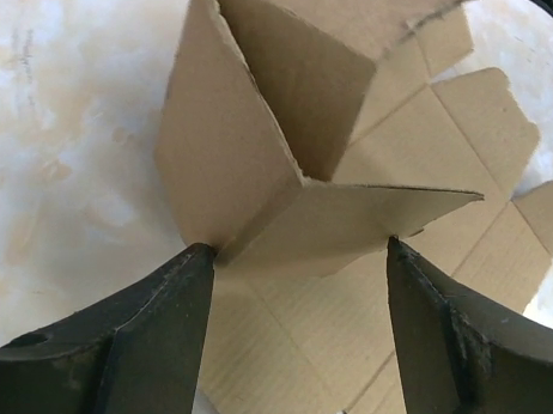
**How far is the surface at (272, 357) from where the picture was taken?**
About 7.7 inches

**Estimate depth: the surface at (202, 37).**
About 4.4 inches

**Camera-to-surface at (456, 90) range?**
About 11.4 inches

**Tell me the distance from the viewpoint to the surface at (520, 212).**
About 11.3 inches

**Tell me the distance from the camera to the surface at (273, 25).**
About 3.8 inches

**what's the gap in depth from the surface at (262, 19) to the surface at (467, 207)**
About 6.7 inches

